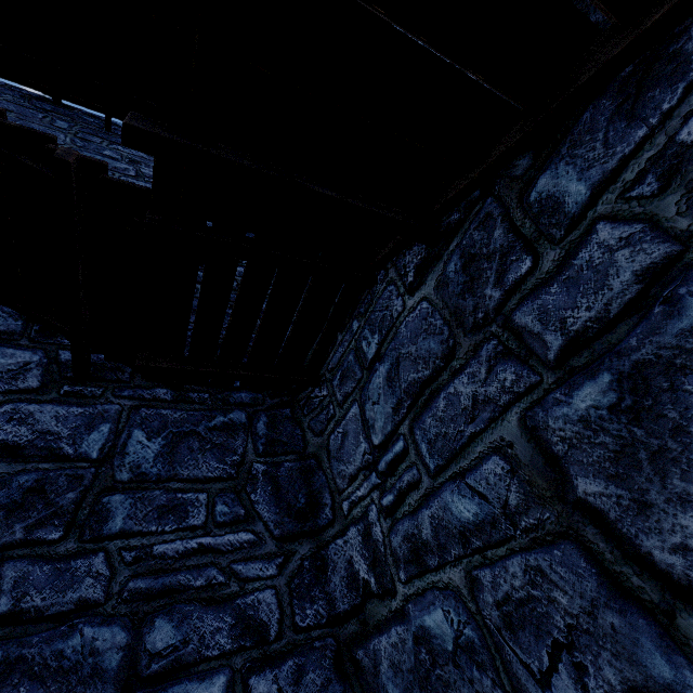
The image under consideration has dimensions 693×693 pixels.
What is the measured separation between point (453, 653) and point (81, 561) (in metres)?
2.49

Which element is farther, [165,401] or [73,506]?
[165,401]

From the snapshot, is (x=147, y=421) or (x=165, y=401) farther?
(x=165, y=401)

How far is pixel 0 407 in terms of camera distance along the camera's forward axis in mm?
2902

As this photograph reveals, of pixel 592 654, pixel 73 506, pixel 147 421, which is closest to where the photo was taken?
pixel 592 654

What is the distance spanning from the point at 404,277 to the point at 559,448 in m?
1.56

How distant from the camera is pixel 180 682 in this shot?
2.21 meters

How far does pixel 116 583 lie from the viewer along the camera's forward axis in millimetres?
2420

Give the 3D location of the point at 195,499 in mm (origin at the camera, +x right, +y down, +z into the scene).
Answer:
(-1310, 1328, 3004)

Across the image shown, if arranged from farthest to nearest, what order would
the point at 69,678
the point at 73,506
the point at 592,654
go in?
the point at 73,506 → the point at 69,678 → the point at 592,654

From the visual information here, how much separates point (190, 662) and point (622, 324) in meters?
3.16

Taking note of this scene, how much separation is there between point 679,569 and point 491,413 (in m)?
0.83

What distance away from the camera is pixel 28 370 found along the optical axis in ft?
10.5

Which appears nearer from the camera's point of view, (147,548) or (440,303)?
(440,303)

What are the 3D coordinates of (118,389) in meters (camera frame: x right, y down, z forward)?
(-2.26, 0.42, 3.44)

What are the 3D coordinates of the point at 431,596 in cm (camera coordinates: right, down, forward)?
(48, 142, 197)

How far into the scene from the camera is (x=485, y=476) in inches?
68.8

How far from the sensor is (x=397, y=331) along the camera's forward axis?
8.50 ft

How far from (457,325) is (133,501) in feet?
9.37

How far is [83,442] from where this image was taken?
2971 millimetres

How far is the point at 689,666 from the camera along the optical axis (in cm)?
103

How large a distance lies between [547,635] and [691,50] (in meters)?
2.24

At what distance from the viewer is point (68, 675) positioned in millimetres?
2049
